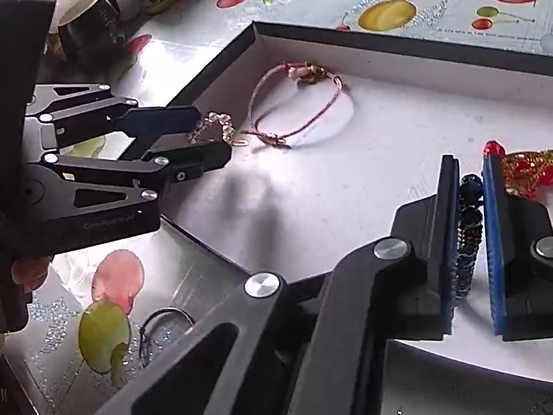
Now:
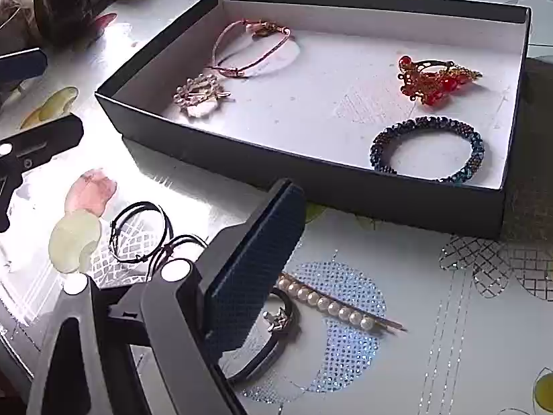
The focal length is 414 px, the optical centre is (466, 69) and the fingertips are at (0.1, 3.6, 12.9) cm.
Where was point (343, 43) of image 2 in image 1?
[409, 101]
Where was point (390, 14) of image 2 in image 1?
[470, 68]
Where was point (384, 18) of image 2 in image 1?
[463, 72]
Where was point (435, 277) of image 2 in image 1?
out of view
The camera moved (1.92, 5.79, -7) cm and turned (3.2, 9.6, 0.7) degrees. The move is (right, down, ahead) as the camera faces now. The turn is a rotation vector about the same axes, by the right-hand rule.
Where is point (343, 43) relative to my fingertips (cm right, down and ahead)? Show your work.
Match in image 1: (409, 101)
Lens distortion: small
With the camera's turn undone = (409, 101) rotated by (-3.2, -9.6, -0.7) degrees = (336, 127)
Disparity in y = 127 - 43 = 84 px
Pixels from centre = 127 - 69 = 58 px
Depth = (focal length * move down - pixels from centre * move ahead) / disparity = (414 * 5.79 - 58 * (-7)) / 84 = (2397.06 - (-406)) / 84 = 2803.06 / 84 = 33.4 cm
Right of the camera: about -10.3 cm
Down from the camera: about -2.2 cm
From the fingertips = (right, down, depth) - fingertips = (-10.3, -2.2, 33.4) - (0.1, 3.6, 12.9) = (-10.4, -5.8, 20.5) cm
Between the fingers? no
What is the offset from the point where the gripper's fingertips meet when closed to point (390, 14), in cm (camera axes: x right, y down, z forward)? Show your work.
Match in image 1: (470, 68)
Lens distortion: small
With the camera's turn undone = (470, 68) rotated by (-3.2, -9.6, -0.7) degrees = (400, 92)
Disparity in y = 92 - 14 = 78 px
Pixels from centre = 92 - 69 = 23 px
Depth = (focal length * move down - pixels from centre * move ahead) / disparity = (414 * 5.79 - 23 * (-7)) / 78 = (2397.06 - (-161)) / 78 = 2558.06 / 78 = 32.8 cm
Right of the camera: about -6.2 cm
Down from the camera: about -4.5 cm
From the fingertips = (right, down, depth) - fingertips = (-6.2, -4.5, 32.8) - (0.1, 3.6, 12.9) = (-6.3, -8.1, 19.9) cm
Between the fingers? no
